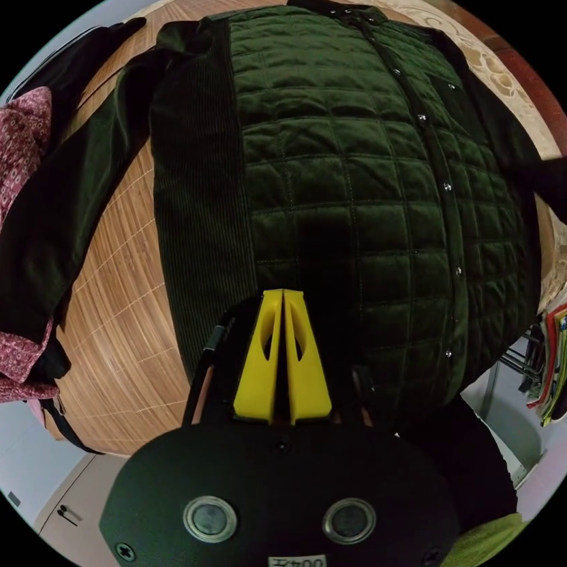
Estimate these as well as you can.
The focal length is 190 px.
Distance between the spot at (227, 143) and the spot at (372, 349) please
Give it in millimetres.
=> ~254 mm
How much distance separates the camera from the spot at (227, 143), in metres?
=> ~0.159 m
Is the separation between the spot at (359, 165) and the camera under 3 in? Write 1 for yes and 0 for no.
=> 0
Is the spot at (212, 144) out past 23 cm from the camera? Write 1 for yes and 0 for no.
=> 0
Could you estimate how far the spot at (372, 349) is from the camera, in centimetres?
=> ~17.8 cm
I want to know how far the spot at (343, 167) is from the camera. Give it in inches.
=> ~6.3 in
